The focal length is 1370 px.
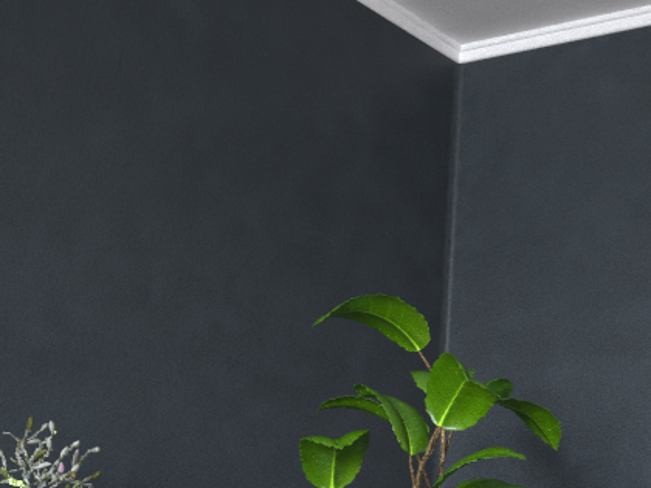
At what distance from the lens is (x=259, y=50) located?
3678mm

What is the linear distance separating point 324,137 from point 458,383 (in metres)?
1.30

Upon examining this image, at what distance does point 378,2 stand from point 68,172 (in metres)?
1.33

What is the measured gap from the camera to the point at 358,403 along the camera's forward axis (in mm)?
2932

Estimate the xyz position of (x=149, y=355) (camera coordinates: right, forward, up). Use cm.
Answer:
(-41, 325, -26)

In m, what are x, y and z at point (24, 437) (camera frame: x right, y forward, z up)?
(-0.57, 2.69, -0.37)

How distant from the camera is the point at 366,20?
4.06 metres

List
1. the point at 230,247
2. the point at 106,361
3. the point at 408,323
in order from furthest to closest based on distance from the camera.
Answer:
the point at 230,247
the point at 106,361
the point at 408,323

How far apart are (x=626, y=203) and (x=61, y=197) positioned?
5.42 feet

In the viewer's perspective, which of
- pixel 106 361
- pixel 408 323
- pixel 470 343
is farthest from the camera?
pixel 470 343

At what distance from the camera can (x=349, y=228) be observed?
3.90 m

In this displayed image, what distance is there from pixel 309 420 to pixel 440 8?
133cm

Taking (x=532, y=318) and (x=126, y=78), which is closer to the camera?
(x=126, y=78)

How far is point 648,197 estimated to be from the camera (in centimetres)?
388

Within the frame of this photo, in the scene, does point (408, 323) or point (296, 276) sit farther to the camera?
point (296, 276)

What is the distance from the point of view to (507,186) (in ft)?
13.8

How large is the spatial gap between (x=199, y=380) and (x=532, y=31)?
162 cm

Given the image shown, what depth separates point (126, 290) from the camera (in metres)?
3.22

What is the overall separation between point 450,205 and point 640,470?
1.08 metres

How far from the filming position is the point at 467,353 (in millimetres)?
4149

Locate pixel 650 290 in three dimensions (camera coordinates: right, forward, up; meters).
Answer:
(0.91, 3.80, -0.13)

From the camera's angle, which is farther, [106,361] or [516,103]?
[516,103]

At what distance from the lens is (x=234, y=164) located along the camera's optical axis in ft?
11.7
